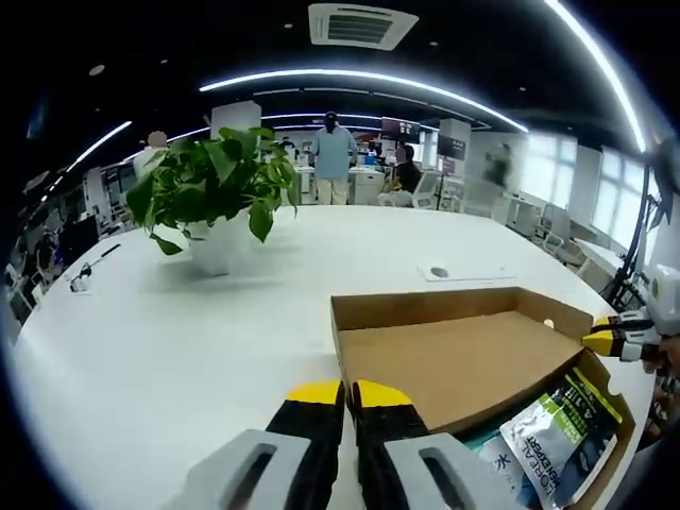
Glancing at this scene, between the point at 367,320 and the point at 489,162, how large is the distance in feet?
19.76

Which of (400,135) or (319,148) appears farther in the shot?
(400,135)

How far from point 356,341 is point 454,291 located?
130mm

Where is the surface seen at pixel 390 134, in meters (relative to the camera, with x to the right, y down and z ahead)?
(0.546, -1.938, 2.568)

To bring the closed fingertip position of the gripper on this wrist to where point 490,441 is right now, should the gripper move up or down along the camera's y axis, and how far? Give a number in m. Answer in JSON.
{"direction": "down", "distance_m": 0.092}

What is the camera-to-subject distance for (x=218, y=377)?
8.45 inches

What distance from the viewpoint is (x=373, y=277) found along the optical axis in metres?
0.43

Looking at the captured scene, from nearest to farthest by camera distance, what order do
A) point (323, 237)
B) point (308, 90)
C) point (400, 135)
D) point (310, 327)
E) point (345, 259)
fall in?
point (310, 327)
point (345, 259)
point (323, 237)
point (400, 135)
point (308, 90)

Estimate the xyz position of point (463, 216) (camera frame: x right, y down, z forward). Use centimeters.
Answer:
(56.2, -30.1, 98.1)

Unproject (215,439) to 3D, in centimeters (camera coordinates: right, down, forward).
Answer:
(-13.5, 16.2, 14.8)

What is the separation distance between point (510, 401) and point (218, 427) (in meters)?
0.27

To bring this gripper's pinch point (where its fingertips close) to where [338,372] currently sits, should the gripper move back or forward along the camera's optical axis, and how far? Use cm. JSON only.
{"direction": "forward", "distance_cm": 11.9}

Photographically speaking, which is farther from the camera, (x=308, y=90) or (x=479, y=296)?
(x=308, y=90)

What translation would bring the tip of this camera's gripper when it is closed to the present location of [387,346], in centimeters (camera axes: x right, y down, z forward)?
(3.8, 1.6, 8.0)

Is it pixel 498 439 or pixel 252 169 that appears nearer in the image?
pixel 498 439

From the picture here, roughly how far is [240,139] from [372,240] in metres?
0.42

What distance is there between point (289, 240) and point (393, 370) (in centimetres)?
47.9

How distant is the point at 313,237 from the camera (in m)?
0.60

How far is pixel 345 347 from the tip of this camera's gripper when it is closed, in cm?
7.9

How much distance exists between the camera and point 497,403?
0.352ft

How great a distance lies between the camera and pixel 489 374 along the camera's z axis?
153 millimetres

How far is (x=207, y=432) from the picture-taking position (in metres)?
0.15

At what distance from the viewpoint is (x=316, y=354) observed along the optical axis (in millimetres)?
266

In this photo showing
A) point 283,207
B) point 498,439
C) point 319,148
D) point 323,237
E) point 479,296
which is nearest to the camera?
point 498,439

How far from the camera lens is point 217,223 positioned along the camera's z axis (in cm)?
34.1

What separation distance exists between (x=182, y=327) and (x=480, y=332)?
419mm

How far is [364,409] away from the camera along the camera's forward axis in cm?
7.5
